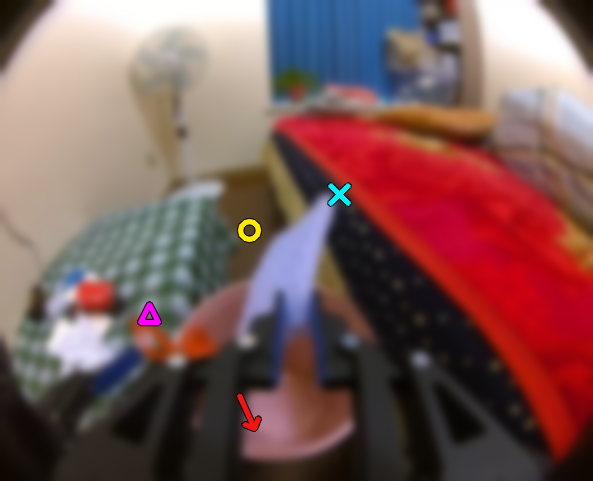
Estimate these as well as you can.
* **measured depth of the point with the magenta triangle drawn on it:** 26.1cm
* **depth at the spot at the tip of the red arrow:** 32.3cm
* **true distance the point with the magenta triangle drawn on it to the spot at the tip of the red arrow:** 29.2cm
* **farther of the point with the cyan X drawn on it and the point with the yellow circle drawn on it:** the point with the yellow circle drawn on it
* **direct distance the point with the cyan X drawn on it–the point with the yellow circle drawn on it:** 82.3cm
